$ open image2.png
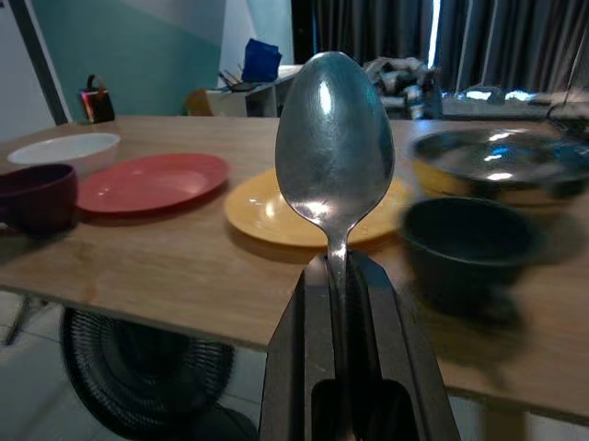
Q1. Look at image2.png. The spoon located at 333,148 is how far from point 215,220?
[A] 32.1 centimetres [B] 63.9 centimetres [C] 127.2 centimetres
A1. A

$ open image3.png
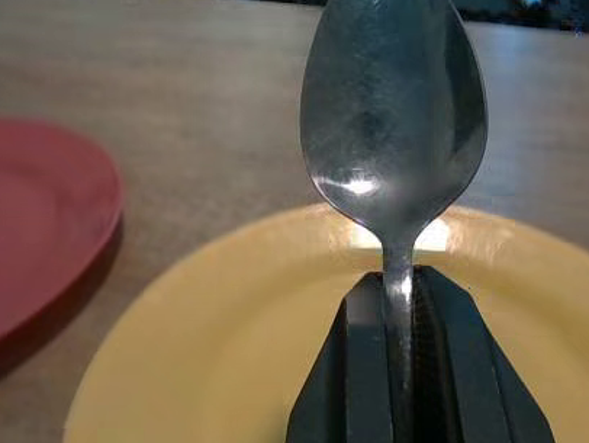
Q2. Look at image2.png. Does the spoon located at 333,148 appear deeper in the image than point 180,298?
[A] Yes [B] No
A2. B

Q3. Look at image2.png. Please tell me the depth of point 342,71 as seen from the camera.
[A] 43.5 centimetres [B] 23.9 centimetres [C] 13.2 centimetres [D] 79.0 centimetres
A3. C

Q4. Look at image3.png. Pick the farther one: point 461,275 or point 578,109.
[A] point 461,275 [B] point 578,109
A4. B

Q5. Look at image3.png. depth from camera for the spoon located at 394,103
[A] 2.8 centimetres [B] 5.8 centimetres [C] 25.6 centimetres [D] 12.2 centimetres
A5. D

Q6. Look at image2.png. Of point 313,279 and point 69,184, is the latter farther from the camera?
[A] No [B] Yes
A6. B

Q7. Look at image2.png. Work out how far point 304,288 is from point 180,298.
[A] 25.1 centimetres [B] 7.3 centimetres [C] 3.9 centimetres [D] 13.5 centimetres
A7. A

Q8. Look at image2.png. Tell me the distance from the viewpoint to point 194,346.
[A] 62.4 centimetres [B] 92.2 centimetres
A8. A

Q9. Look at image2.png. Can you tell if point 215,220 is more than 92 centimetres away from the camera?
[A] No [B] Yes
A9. A

